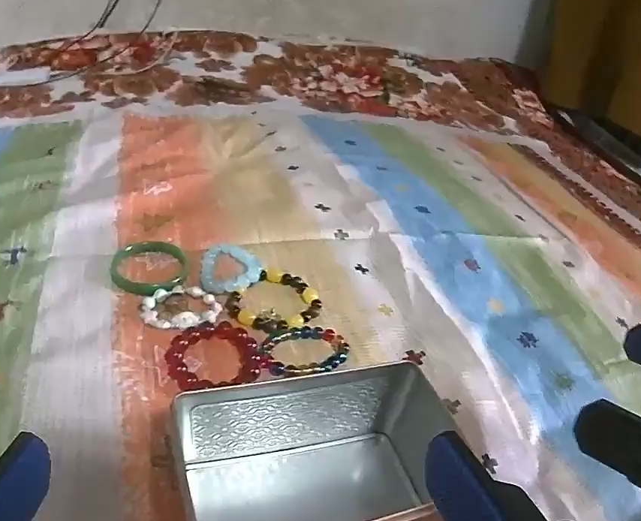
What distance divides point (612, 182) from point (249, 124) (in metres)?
0.854

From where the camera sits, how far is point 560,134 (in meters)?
1.114

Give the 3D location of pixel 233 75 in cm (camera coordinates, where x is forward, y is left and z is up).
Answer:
(93.0, 17.2, 40.3)

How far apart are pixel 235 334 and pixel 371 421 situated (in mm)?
128

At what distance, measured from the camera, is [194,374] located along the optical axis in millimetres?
311

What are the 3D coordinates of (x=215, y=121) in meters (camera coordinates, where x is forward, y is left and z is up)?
(0.725, 0.166, 0.233)

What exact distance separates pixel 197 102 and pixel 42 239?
485mm

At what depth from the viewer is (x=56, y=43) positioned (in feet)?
2.890

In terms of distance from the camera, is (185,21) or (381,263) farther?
(185,21)

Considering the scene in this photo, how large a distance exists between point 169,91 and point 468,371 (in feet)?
2.487

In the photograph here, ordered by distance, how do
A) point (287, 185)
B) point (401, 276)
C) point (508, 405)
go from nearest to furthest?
point (508, 405)
point (401, 276)
point (287, 185)

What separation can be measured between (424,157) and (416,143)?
74mm

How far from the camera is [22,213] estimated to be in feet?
1.410

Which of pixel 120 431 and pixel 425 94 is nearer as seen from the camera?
pixel 120 431

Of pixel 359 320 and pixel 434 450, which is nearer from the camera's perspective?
pixel 434 450

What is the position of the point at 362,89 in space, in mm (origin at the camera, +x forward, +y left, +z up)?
(1011, -106, 391)

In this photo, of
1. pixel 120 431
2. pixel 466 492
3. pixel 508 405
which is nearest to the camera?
pixel 466 492

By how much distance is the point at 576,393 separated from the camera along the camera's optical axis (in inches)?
14.42

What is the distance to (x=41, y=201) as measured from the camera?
45.7 centimetres

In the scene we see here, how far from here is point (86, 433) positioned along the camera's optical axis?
9.63 inches

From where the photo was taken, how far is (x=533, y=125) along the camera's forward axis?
1121 millimetres

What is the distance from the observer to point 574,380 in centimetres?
38.1

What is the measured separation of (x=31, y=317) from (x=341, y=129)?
2.060ft
